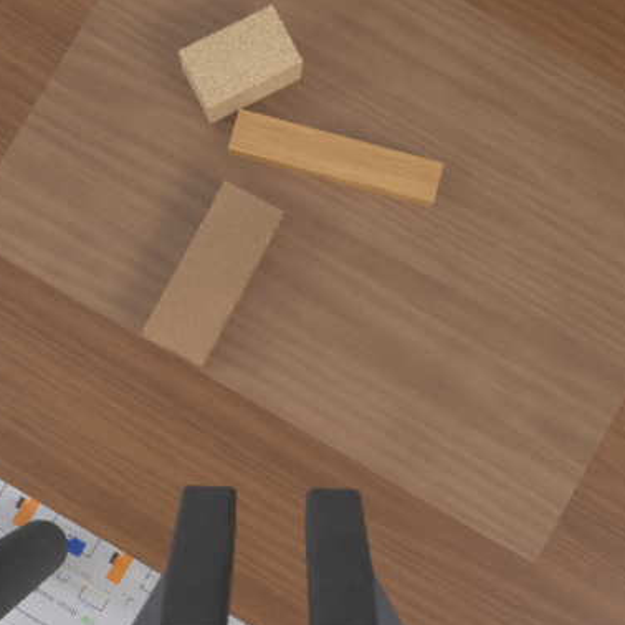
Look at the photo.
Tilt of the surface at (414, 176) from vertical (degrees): 90
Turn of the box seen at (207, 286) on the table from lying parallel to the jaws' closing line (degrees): 63
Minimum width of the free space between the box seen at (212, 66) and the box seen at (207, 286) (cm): 4
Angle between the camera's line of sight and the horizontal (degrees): 83
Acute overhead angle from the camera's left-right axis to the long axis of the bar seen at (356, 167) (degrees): 15
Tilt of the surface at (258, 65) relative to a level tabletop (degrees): 0
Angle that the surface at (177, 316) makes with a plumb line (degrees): 90
